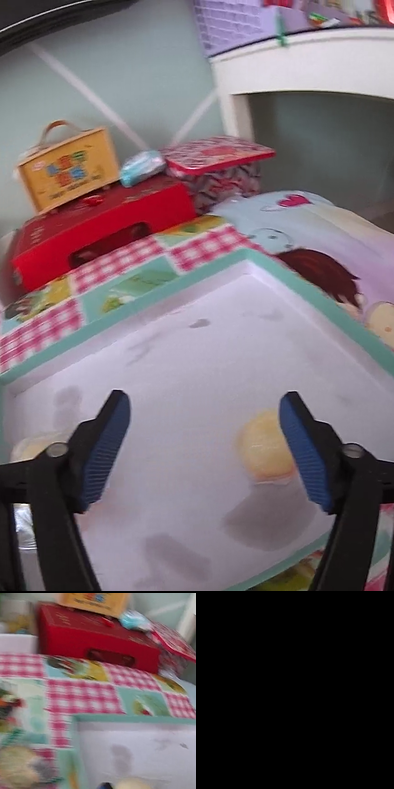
> What's the depth of the tray seen at (141, 718) in this frame?
(1) 29.0 centimetres
(2) 46.6 centimetres
1
> 53 centimetres — is the spot at pixel (183, 758) closer than that to the camera?
(1) No
(2) Yes
2
> Is the spot at pixel (64, 607) nearer to the camera than the spot at pixel (103, 751), or the other way round?
(1) the spot at pixel (64, 607)
(2) the spot at pixel (103, 751)
2
> In this image, is the spot at pixel (180, 767) over 65 centimetres away from the camera?
(1) Yes
(2) No
2
> From this vantage point, how far off is the spot at pixel (190, 725)?
(1) 34.8 centimetres
(2) 18.1 centimetres
(3) 4.9 centimetres
(4) 9.4 centimetres
1
